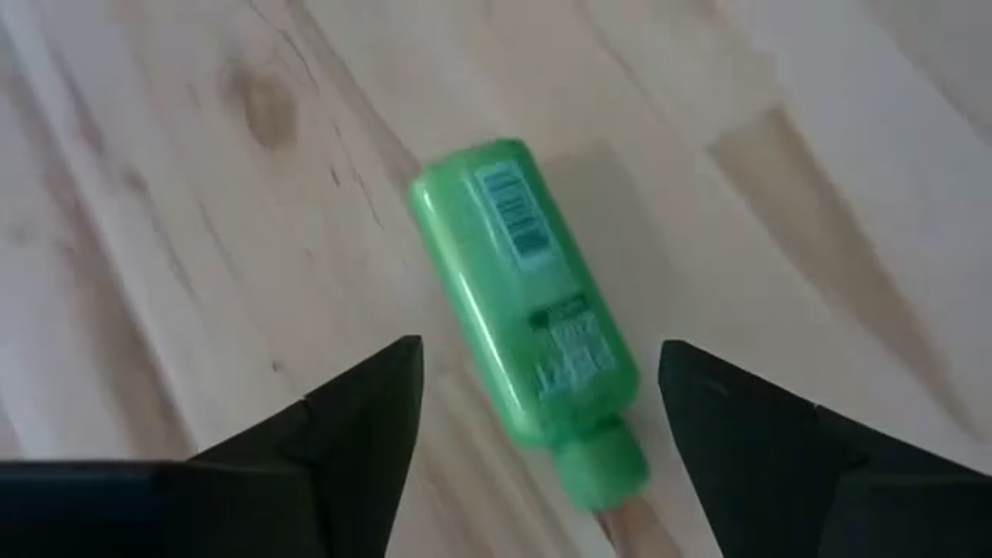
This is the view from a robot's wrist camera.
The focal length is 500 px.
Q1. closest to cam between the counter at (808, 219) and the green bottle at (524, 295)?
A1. green bottle

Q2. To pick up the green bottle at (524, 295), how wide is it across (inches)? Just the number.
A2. 1.4

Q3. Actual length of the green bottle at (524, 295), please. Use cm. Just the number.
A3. 9.6

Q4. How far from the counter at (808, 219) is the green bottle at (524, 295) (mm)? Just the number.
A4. 99

